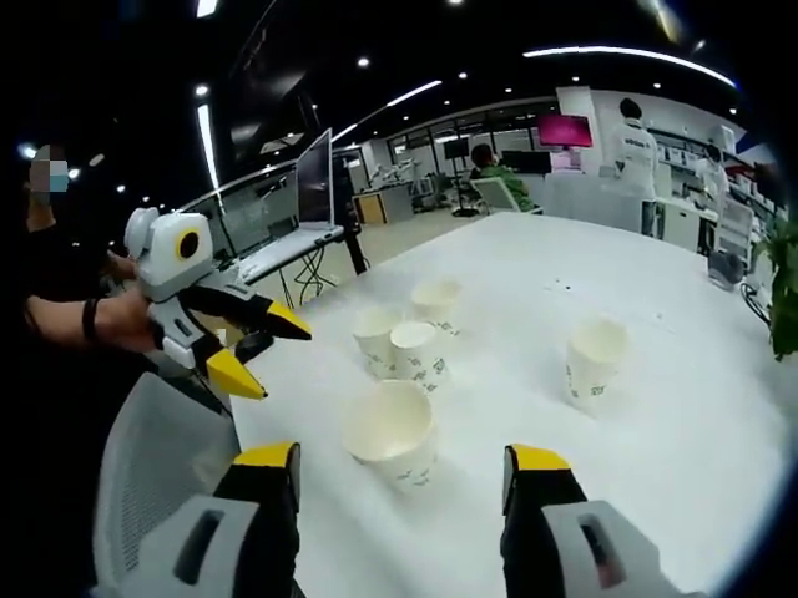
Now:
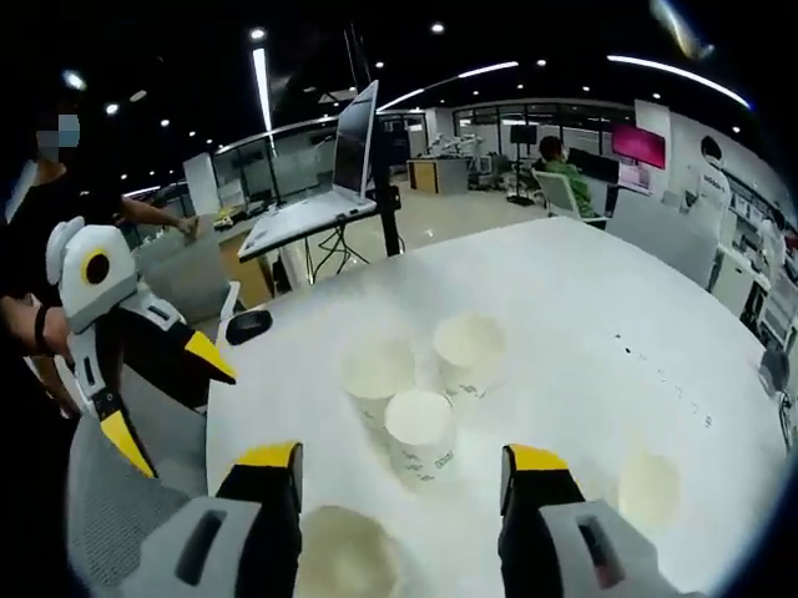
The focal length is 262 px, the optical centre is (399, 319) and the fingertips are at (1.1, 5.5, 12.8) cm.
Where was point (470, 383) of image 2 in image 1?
[445, 321]
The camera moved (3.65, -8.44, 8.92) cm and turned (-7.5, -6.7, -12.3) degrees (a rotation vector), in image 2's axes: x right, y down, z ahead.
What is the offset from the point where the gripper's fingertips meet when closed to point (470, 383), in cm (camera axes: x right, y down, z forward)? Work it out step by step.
Match in image 1: (445, 321)
Lens distortion: small
Corrected for the turn = (445, 321) rotated by (7.5, 6.7, 12.3) degrees = (480, 300)
Parallax in y = 300 - 383 = -83 px
Pixels from centre = 300 - 319 = -19 px
Depth = (focal length * move down - pixels from centre * move ahead) / parallax = (262 * (-8.44) - (-19) * 8.92) / (-83) = (-2211.28 - (-169.48)) / (-83) = -2041.8 / (-83) = 24.6 cm
Right of the camera: about 7.0 cm
Down from the camera: about 6.3 cm
Offset = (right, down, depth) - fingertips = (7.0, 6.3, 24.6) - (1.1, 5.5, 12.8) = (5.9, 0.8, 11.8) cm
If I closed now, would that point be between the fingertips? no
